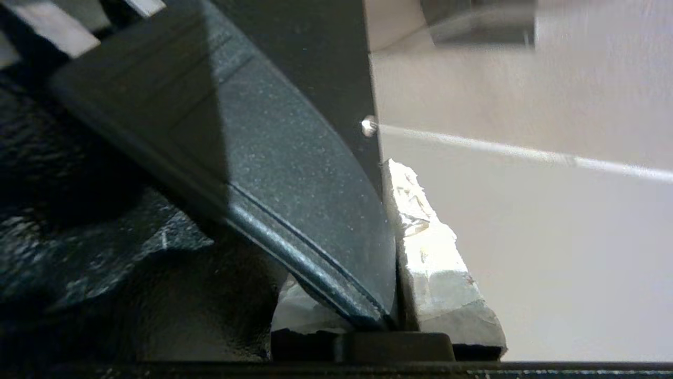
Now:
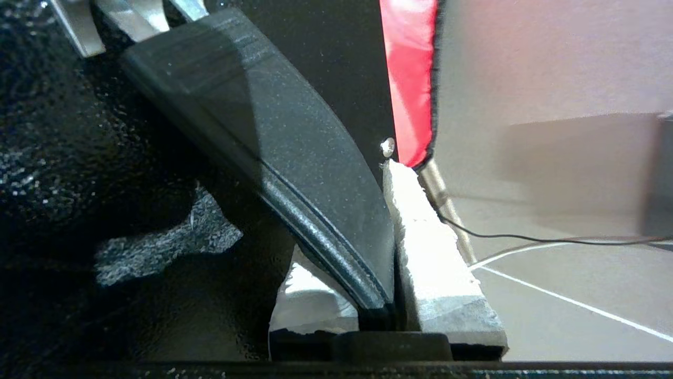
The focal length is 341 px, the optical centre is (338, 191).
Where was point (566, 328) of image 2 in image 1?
[406, 159]
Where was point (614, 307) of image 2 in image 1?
[439, 128]
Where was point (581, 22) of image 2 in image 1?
out of view
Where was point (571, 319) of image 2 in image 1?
[410, 150]
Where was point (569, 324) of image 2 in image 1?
[408, 155]
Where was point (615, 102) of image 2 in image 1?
out of view
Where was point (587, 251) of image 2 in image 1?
[392, 71]
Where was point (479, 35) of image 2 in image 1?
out of view
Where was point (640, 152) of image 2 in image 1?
out of view
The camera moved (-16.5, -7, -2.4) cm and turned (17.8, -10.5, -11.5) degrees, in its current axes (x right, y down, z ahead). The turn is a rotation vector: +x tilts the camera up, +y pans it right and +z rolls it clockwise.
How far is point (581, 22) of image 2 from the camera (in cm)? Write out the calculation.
Same point in image 1: out of view, so can't triangulate
Depth by eye ≈ 24.5 cm
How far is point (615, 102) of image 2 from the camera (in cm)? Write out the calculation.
Same point in image 1: out of view, so can't triangulate
Depth by eye ≈ 27.3 cm
